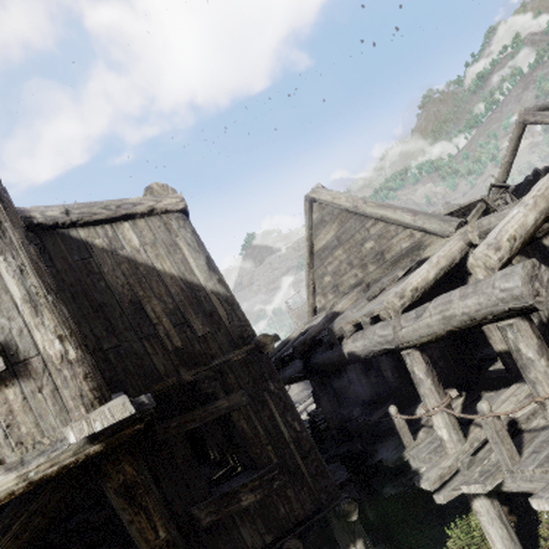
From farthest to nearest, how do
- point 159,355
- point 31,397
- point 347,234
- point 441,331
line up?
point 347,234 → point 159,355 → point 441,331 → point 31,397

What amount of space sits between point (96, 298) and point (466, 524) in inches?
306

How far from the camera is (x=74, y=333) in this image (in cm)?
456

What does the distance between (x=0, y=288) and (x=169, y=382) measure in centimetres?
284

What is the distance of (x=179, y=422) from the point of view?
6620mm

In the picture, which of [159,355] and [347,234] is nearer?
[159,355]

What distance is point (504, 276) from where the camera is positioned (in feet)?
17.4

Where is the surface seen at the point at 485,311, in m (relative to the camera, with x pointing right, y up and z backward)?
(2.63, -0.47, -5.54)

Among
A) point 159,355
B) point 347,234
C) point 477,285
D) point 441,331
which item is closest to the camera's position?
point 477,285

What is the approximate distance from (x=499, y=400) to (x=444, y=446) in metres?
1.49

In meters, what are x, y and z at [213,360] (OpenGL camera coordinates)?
(-0.87, -1.31, -7.12)

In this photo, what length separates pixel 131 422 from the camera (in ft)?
14.0

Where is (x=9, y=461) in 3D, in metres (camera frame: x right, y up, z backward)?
(-2.09, -1.52, -3.97)

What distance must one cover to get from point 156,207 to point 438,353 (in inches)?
269

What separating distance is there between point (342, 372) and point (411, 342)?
7936mm

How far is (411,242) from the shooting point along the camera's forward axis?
32.8 feet

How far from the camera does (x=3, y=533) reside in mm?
4224

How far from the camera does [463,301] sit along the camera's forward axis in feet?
19.3

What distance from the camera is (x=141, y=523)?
482cm

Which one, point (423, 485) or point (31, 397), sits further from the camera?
point (423, 485)

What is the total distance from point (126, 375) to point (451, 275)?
6155 mm

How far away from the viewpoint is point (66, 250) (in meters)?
7.07

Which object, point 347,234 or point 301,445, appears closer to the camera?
point 301,445
